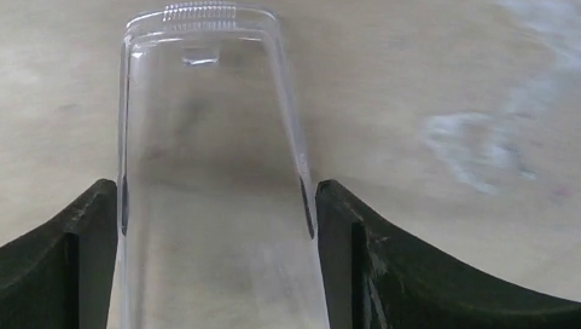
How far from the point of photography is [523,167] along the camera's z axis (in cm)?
16.1

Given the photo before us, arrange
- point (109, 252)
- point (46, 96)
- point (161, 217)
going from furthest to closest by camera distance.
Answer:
point (161, 217), point (46, 96), point (109, 252)

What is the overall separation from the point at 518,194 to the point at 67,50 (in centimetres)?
13.8

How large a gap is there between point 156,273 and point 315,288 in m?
0.054

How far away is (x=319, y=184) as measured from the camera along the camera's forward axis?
14.7 cm

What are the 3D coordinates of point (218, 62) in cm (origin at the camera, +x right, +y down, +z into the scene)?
(-2.0, -2.8, 14.0)

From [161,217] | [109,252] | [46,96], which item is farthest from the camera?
[161,217]

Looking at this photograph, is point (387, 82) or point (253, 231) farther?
point (253, 231)

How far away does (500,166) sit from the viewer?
0.160 m

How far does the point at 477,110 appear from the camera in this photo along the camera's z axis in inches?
5.95

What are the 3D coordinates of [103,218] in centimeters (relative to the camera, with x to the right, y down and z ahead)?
(-4.2, 1.2, 11.4)

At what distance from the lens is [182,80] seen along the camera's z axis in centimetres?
14.2

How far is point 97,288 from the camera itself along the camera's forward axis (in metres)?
0.110

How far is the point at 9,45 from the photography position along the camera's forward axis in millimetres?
135

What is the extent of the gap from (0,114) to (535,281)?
0.176 m

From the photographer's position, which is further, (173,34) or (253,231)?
(253,231)

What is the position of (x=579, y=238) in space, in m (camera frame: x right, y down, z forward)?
(0.088, 0.023, 0.174)

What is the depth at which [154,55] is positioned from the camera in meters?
0.139

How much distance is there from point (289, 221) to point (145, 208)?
4.5 centimetres

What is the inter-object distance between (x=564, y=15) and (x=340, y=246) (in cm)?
8.4

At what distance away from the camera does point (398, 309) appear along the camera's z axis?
3.17 inches
